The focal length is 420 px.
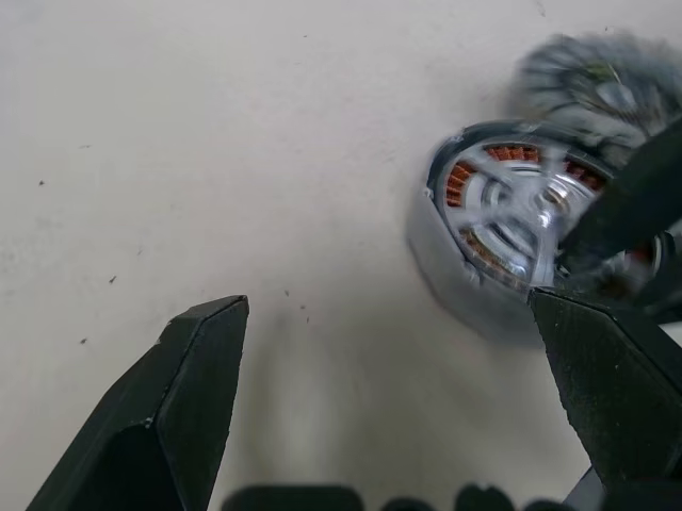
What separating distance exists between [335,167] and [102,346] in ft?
0.367

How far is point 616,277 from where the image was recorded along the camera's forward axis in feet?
0.450

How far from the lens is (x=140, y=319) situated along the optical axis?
140 millimetres

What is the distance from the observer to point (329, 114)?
0.658ft

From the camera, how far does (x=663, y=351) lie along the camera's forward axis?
0.217 feet

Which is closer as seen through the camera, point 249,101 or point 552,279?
point 552,279

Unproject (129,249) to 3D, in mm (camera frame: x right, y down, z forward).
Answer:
(-78, -3, 155)

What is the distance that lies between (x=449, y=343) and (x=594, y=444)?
0.069 metres

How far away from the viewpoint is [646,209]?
4.53 inches

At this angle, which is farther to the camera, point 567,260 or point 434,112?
point 434,112

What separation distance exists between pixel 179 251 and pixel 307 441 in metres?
0.082

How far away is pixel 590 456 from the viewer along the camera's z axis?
0.261ft

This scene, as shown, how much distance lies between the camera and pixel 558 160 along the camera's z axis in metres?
0.164

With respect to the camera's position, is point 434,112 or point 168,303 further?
point 434,112

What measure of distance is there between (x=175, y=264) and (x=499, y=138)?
13.3cm

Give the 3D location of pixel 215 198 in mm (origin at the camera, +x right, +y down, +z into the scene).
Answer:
(-51, -23, 170)

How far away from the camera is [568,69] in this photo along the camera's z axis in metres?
0.188

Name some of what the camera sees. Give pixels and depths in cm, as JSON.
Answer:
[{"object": "speckled grey lid", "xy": [597, 80], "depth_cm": 18.1}]
